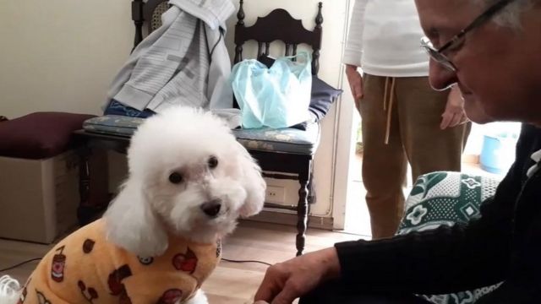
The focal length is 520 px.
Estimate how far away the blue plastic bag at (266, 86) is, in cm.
202.1
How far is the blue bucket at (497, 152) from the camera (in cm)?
358.4
